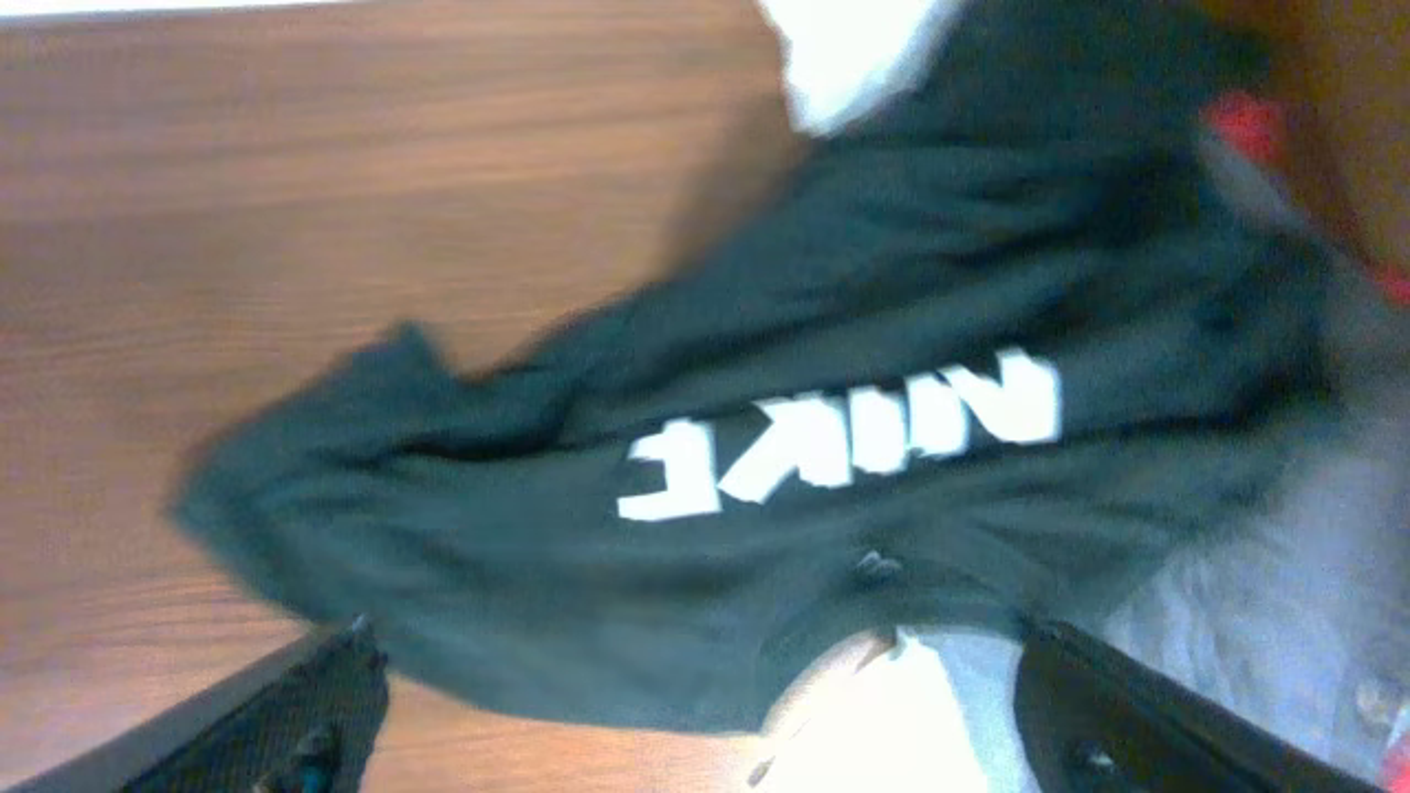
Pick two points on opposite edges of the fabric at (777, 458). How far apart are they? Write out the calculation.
Physical size ≈ 57.9 cm
Endpoints: (402, 669), (1226, 206)
Apparent size = √((1226 - 402)² + (669 - 206)²) = 945 px
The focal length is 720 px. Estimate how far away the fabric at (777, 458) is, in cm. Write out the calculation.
Distance from the camera = focal length · physical size / apparent size = 720 · 57.9 / 945 = 44.1 cm
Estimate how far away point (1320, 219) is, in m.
0.506
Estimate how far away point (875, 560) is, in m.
0.401
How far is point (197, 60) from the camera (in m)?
0.476
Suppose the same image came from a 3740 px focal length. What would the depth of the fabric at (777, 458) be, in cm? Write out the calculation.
Distance from the camera = focal length · physical size / apparent size = 3740 · 57.9 / 945 = 229.1 cm
